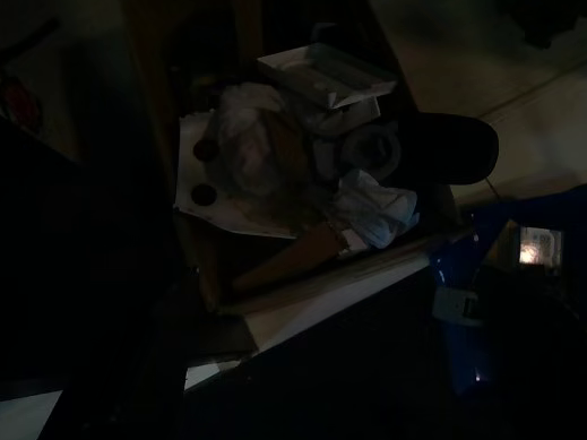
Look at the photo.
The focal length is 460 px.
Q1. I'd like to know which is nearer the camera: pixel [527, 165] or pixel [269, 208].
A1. pixel [269, 208]

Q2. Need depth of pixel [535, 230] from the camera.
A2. roughly 618 mm

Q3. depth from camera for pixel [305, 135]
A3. roughly 544 mm

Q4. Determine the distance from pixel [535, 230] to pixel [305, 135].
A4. roughly 344 mm

